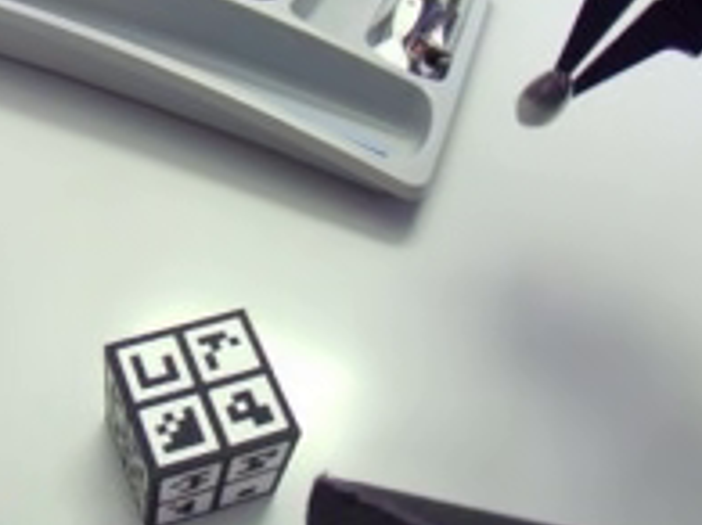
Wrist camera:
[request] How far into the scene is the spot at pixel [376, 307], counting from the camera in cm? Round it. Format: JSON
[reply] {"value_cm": 42}
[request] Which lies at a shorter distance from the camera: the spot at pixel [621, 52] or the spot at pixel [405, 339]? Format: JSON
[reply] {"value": "spot at pixel [621, 52]"}
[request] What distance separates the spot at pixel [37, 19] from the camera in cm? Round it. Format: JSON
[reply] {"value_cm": 43}
